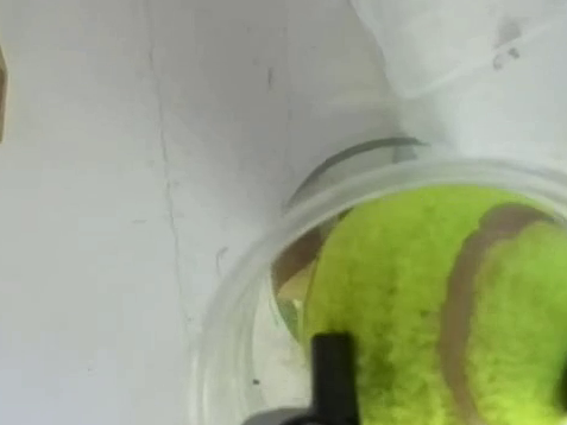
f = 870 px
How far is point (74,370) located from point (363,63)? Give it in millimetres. 132
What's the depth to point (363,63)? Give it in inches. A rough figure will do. 10
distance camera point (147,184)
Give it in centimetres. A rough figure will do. 26
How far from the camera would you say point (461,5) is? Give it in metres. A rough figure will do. 0.24
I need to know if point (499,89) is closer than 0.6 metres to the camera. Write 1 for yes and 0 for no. 1
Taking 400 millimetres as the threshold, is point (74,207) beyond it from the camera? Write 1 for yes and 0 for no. 0
